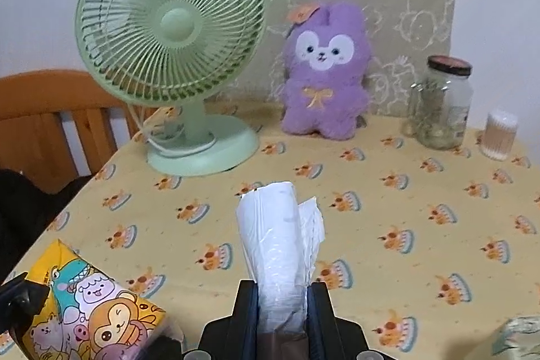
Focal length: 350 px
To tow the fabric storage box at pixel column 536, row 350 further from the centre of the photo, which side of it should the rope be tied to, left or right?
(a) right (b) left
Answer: a
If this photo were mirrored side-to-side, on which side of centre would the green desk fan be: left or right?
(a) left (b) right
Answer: b
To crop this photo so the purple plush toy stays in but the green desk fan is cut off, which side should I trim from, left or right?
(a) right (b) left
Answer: b
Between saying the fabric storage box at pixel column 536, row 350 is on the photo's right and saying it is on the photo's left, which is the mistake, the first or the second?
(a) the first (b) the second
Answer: b
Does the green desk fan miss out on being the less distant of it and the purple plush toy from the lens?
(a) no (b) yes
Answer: a
